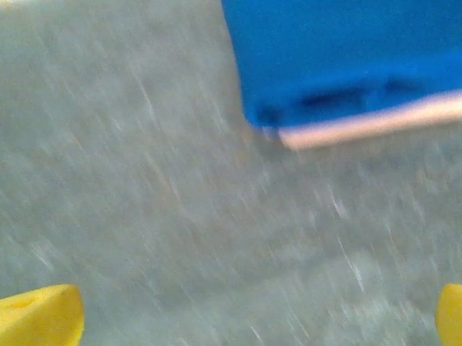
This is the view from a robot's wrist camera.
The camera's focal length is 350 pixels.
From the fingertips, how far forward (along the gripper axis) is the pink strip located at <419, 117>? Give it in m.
0.160

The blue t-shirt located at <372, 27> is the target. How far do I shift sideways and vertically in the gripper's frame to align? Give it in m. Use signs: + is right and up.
[0.070, 0.056]

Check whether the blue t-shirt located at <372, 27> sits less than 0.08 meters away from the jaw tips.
no

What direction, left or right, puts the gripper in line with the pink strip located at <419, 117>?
right

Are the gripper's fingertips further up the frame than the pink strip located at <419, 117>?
no

